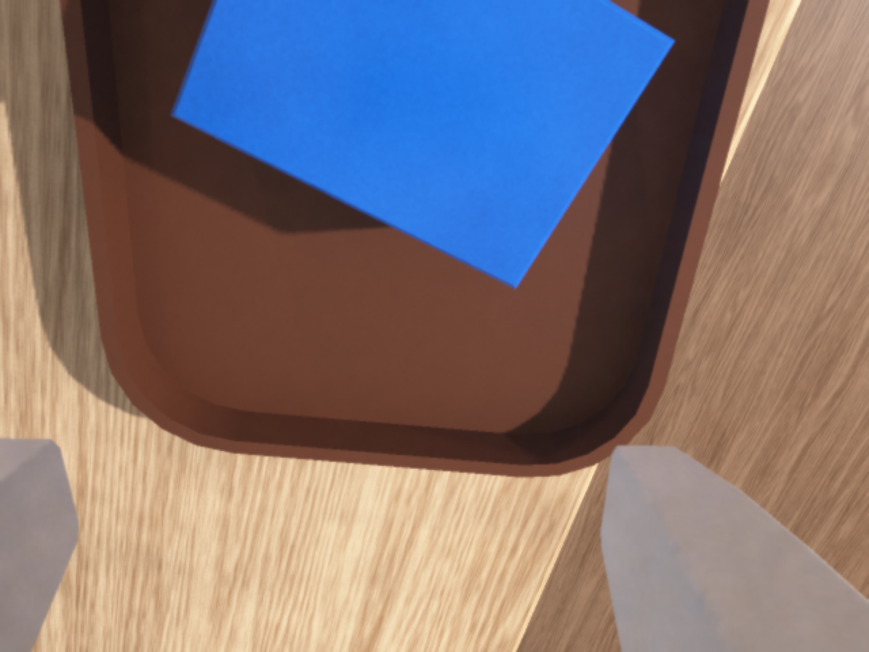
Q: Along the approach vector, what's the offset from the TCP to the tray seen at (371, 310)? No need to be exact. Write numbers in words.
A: ten centimetres
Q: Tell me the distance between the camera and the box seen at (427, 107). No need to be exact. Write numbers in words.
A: thirteen centimetres
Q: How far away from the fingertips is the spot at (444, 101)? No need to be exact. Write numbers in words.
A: seven centimetres
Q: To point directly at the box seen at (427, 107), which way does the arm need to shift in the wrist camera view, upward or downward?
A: up
